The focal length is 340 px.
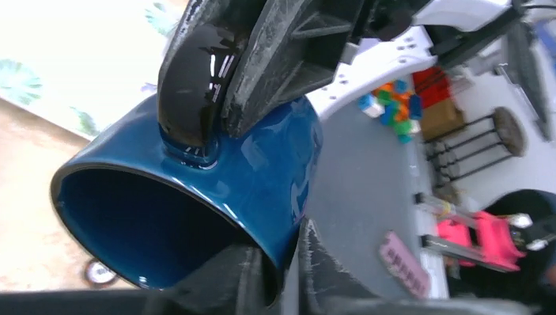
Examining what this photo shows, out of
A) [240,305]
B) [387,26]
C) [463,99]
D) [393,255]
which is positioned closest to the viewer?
[240,305]

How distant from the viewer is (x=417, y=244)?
0.78m

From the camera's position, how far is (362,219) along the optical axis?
0.71m

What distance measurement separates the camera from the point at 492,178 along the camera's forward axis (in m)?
2.20

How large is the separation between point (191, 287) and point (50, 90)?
0.49 m

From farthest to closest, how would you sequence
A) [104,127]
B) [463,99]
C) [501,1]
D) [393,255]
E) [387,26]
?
1. [463,99]
2. [393,255]
3. [104,127]
4. [501,1]
5. [387,26]

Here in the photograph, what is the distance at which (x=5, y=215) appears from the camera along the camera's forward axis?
0.39m

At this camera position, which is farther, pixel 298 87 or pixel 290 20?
pixel 298 87

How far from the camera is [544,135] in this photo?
56.0cm

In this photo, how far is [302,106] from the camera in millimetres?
152

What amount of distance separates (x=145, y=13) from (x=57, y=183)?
0.57m

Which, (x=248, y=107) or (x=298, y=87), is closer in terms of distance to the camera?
(x=248, y=107)

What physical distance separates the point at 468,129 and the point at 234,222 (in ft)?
8.96

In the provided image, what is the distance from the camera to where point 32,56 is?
0.46 meters

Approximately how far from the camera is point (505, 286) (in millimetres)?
975

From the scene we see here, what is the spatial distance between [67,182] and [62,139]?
0.39 m

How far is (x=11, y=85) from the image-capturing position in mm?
436

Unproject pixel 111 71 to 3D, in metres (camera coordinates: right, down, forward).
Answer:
(-0.244, -0.126, 0.519)

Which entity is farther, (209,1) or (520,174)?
(520,174)

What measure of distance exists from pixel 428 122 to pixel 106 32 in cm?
248.5

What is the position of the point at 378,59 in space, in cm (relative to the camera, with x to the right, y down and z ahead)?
(14.1, -13.7, 47.0)

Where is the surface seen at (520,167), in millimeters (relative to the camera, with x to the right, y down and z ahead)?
(1568, 63, 2084)
